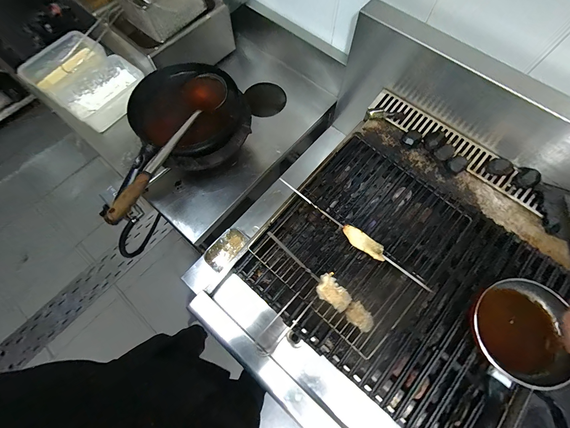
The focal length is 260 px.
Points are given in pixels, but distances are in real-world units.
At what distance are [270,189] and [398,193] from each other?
17.57 inches

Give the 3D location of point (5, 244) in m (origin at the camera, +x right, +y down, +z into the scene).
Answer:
(-1.699, 0.188, 1.584)

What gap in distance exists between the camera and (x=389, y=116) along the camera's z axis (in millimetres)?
711

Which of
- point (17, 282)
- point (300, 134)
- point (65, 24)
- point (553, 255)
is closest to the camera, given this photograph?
point (553, 255)

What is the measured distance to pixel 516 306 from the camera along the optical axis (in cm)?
52.0

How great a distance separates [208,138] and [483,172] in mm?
695

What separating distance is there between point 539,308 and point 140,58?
1.415m

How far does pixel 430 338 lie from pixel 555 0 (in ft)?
2.287

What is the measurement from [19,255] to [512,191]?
2330 millimetres

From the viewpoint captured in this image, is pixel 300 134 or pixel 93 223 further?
pixel 93 223

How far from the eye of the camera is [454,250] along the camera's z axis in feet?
1.844

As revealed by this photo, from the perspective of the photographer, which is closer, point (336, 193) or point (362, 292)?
point (362, 292)

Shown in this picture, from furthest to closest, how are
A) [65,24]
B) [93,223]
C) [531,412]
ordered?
1. [93,223]
2. [65,24]
3. [531,412]

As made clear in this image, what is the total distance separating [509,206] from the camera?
24.45 inches

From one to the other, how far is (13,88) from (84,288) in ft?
4.459

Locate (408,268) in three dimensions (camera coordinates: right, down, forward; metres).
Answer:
(0.263, 0.115, 0.555)

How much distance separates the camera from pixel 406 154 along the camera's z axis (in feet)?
2.203

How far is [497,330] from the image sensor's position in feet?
1.727

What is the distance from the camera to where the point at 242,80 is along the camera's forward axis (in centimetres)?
116.7

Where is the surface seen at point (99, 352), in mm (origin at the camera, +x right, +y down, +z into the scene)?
(-1013, 759, 1427)

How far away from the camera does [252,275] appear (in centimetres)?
60.0

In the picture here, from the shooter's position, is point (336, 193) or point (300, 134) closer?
point (336, 193)

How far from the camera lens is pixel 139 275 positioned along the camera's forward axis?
60.32 inches
